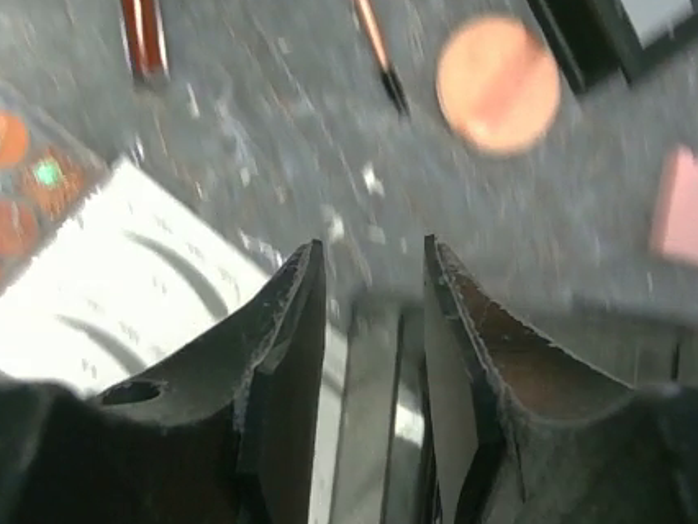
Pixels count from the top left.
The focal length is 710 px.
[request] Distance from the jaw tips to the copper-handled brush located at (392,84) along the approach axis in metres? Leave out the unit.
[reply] 0.134
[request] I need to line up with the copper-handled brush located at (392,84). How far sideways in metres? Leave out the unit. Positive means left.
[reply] -0.006
